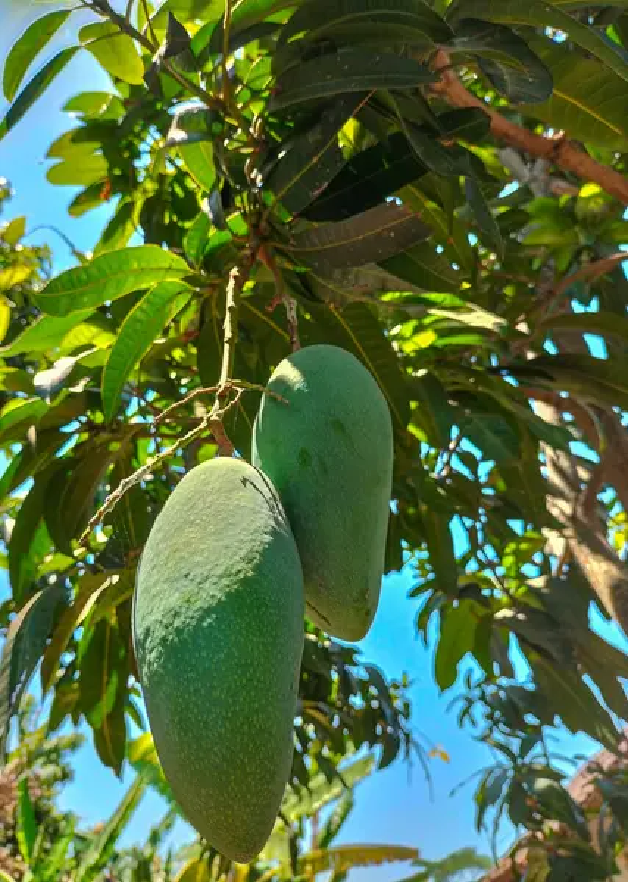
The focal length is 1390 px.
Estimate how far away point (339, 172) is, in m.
0.789
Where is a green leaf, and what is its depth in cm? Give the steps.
Position in the image: (346, 77)
Endpoints: (274, 88), (428, 68)
Apparent size = √((428 − 274)² + (88 − 68)²) = 155 px
Physical size ≈ 8.1 cm
Distance = focal length × physical size / apparent size = 1390 × 8.1 / 155 = 72.6 cm
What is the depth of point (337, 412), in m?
0.624
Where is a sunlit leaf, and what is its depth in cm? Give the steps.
Position in the image: (111, 278)
Endpoints: (38, 300), (180, 257)
Apparent size = √((180 − 38)² + (300 − 257)²) = 148 px
Physical size ≈ 8.4 cm
Distance = focal length × physical size / apparent size = 1390 × 8.4 / 148 = 78.9 cm
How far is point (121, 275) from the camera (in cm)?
79.0
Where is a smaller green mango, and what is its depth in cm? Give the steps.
Position in the image: (330, 478)
Endpoints: (312, 346), (353, 640)
Apparent size = √((353 − 312)² + (640 − 346)²) = 297 px
Physical size ≈ 13.1 cm
Distance = focal length × physical size / apparent size = 1390 × 13.1 / 297 = 61.3 cm
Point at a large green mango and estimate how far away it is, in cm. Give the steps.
Position in the image: (222, 650)
Endpoints: (216, 459), (231, 859)
Apparent size = √((231 − 216)² + (859 − 459)²) = 400 px
Physical size ≈ 14.9 cm
Distance = focal length × physical size / apparent size = 1390 × 14.9 / 400 = 51.8 cm
